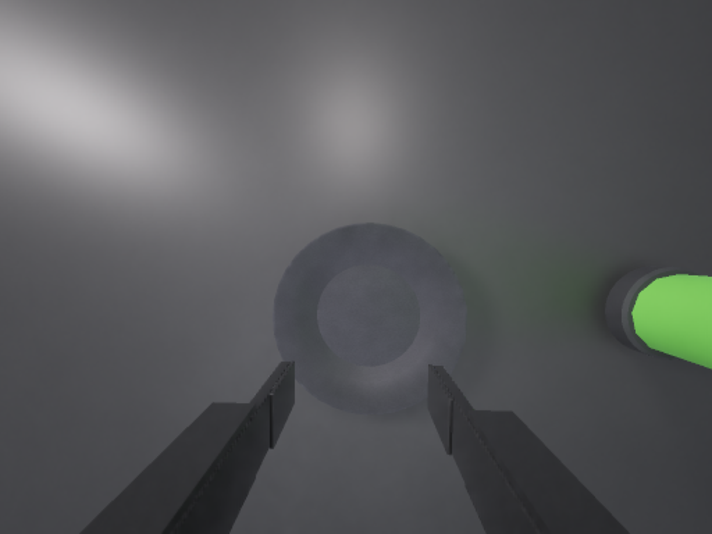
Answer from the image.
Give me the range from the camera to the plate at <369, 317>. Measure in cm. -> I'd estimate 27.1cm.
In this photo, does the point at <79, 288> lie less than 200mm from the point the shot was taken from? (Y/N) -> N
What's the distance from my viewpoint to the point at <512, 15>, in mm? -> The camera is 250mm from the point at <512, 15>.
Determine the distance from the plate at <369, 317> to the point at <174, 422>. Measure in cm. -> roughly 26.3cm
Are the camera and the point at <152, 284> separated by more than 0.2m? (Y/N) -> Y
